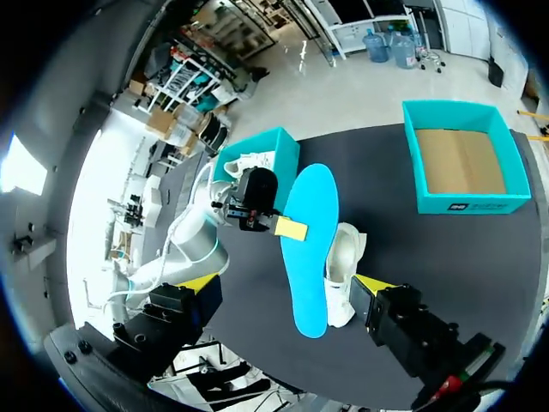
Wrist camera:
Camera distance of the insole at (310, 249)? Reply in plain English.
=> About 0.23 m.
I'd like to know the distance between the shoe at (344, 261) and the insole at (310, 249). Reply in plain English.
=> Estimated: 0.27 m.
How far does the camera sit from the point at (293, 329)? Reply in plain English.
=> Roughly 0.52 m.
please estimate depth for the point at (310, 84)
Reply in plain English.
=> It's 1.98 m away.
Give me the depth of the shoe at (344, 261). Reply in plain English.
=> Roughly 0.46 m from the viewpoint.
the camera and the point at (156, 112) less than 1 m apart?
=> no
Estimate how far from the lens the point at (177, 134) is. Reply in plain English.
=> 2.14 m or so.
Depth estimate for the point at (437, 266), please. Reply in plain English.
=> 0.34 m or so.
